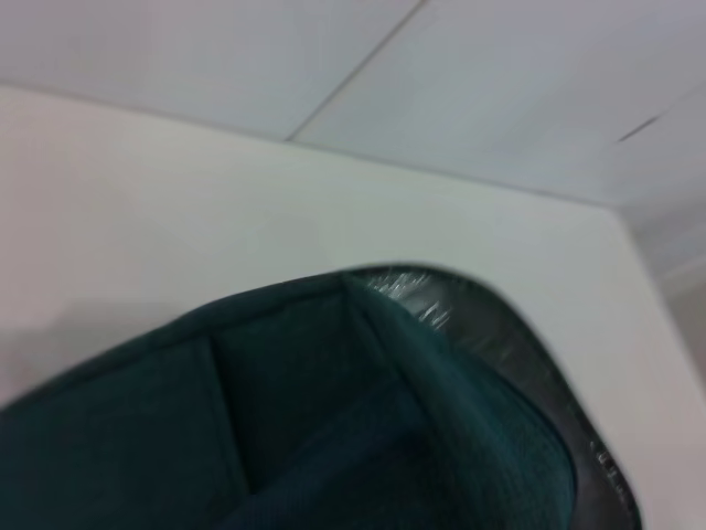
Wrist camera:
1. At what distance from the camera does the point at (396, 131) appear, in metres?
0.549m
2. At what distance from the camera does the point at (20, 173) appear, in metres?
0.359m
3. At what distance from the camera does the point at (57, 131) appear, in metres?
0.387m
